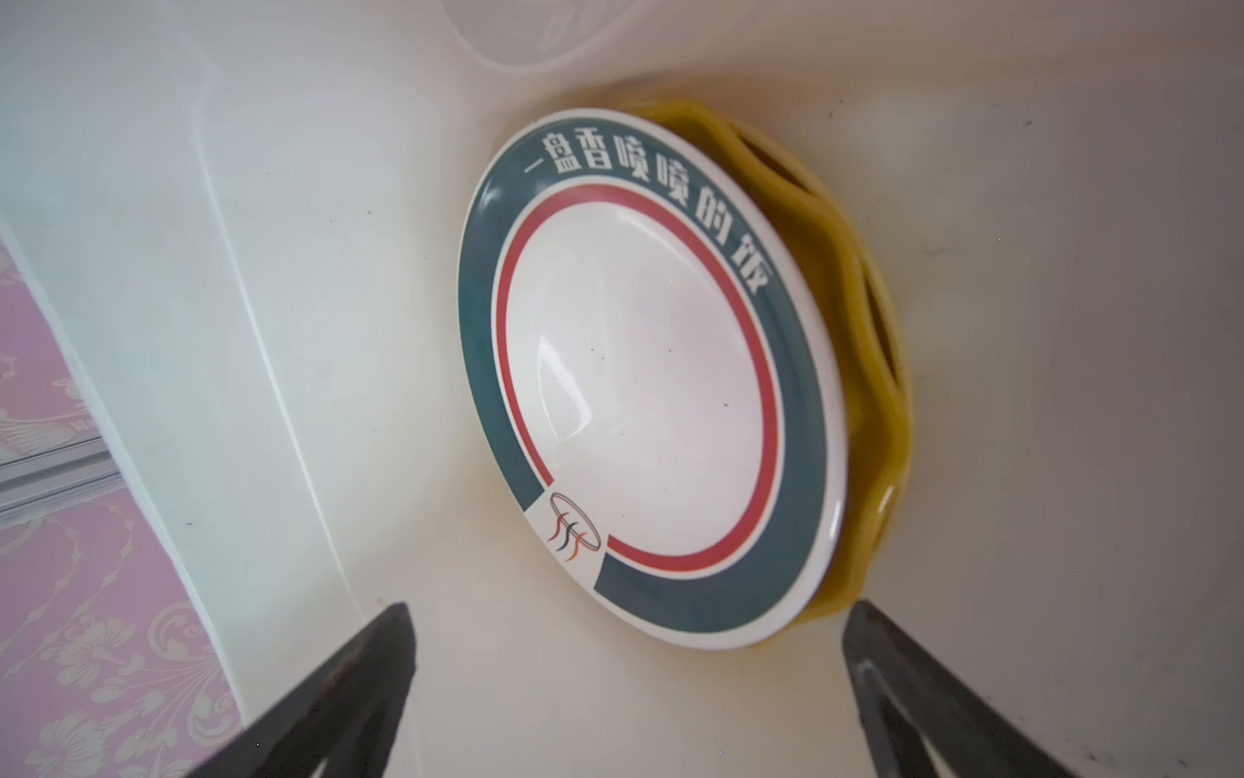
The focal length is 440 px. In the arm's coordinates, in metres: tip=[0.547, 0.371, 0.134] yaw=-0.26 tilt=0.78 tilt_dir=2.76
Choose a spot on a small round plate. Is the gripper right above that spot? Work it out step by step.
Small round plate: pixel (650, 352)
Where the gripper would land: (755, 500)
Gap right in the picture ≈ -0.044 m
Gap up in the picture ≈ 0.035 m
Picture right, in the arm's axes = (cos(yaw), sin(yaw)) = (cos(-0.26), sin(-0.26)) = (0.966, -0.257)
Picture up, in the arm's axes = (-sin(yaw), cos(yaw)) = (0.257, 0.966)
Move = gap right * picture right + gap up * picture up = -0.044 * (0.966, -0.257) + 0.035 * (0.257, 0.966) = (-0.034, 0.045) m
New position = tip + move = (0.547, 0.371) + (-0.034, 0.045) = (0.513, 0.416) m
Distance to move = sqrt((-0.034)^2 + 0.045^2) = 0.056 m
Lined up (within 0.02 m)? 0.056 >= 0.02, so no
